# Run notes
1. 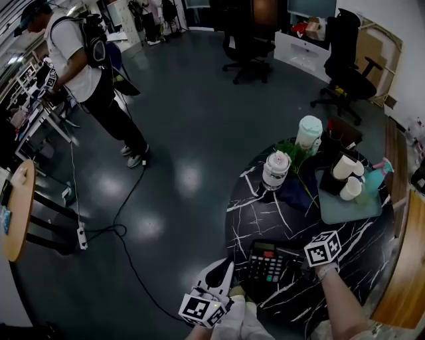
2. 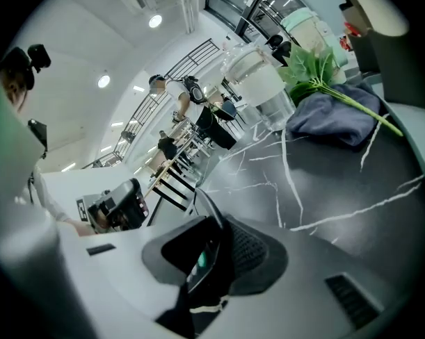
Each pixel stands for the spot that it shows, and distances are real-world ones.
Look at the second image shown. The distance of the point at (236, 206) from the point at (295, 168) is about 12.3 centimetres.
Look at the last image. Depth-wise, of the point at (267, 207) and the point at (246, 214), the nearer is the point at (267, 207).
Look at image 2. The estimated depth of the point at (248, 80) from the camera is 16.0 centimetres.
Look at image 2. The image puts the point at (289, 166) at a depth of 14.5 centimetres.
